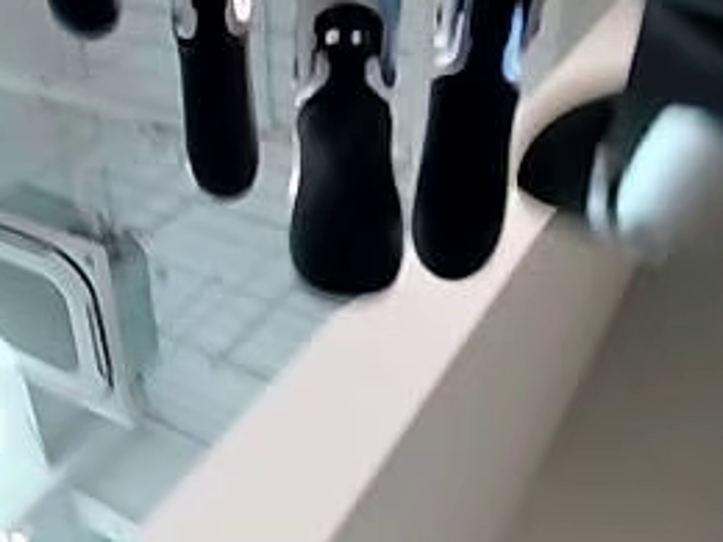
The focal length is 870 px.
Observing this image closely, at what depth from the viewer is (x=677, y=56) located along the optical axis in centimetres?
8.2

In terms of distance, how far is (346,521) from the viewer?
0.57 meters

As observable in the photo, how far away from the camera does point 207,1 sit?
148mm

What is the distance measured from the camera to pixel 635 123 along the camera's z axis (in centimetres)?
10.0

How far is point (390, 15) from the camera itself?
136 millimetres
